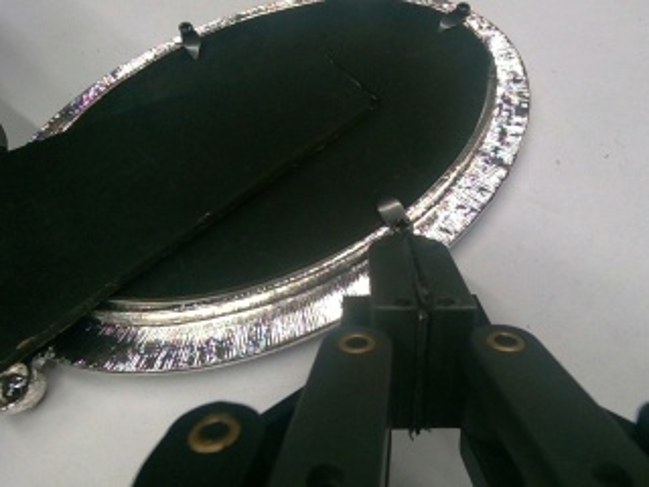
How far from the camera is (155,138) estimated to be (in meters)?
0.121

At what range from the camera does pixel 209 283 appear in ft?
0.312

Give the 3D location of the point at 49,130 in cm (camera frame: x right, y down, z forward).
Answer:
(-8.1, -3.3, 13.8)

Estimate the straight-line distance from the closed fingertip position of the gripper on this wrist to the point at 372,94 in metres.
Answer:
0.054

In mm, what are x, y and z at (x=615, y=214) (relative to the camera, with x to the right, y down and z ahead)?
(82, -8, 117)

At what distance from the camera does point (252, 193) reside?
106 millimetres

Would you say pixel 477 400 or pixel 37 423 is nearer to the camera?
pixel 477 400

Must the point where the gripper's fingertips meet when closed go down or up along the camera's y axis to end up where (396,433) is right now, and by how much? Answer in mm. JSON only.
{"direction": "down", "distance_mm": 33}

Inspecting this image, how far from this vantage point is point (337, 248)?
0.313 ft

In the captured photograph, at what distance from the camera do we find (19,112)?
0.163 metres

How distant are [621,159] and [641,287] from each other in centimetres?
4.3

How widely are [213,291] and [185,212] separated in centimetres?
2.1

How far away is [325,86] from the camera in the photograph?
13.4cm

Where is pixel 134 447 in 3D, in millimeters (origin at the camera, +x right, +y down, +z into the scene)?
(-42, 45, 101)

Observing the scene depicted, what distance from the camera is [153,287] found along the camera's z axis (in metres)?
0.107

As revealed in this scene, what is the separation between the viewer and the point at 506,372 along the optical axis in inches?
2.28

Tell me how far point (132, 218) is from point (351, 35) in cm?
10.0

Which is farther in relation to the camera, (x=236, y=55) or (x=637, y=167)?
(x=236, y=55)

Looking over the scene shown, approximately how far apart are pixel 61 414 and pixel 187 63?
0.368 ft

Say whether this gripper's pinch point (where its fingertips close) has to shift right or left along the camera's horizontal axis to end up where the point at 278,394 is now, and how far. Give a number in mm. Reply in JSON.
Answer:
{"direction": "left", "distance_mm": 29}

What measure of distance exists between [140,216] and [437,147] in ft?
0.235

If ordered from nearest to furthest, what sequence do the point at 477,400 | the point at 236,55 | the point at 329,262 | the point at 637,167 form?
the point at 477,400 < the point at 329,262 < the point at 637,167 < the point at 236,55

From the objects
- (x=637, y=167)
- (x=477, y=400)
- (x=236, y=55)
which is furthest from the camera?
(x=236, y=55)

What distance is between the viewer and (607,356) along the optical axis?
0.323 feet

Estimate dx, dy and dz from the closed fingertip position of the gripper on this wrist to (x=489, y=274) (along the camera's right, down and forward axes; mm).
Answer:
(24, 2, 1)

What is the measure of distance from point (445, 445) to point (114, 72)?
157mm
